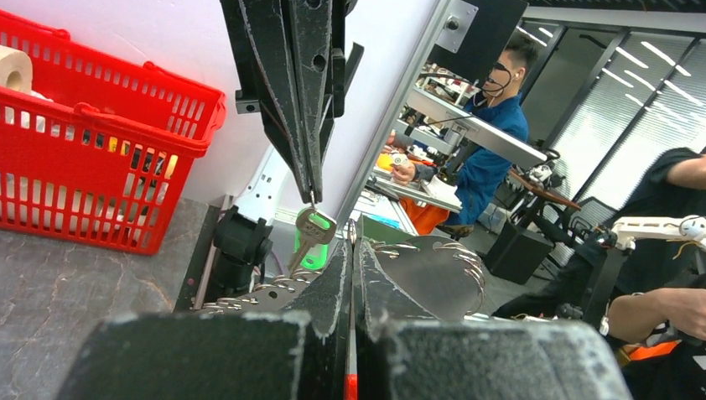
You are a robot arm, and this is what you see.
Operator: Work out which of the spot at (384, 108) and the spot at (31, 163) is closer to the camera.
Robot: the spot at (31, 163)
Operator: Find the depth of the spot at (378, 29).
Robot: 76.9 centimeters
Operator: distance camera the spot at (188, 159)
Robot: 52.7 centimeters
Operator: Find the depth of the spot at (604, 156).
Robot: 409.1 centimeters
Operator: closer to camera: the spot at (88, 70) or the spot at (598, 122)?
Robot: the spot at (88, 70)
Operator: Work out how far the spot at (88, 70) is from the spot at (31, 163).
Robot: 29.5 centimeters
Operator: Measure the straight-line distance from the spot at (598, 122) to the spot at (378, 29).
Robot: 452.1 centimeters
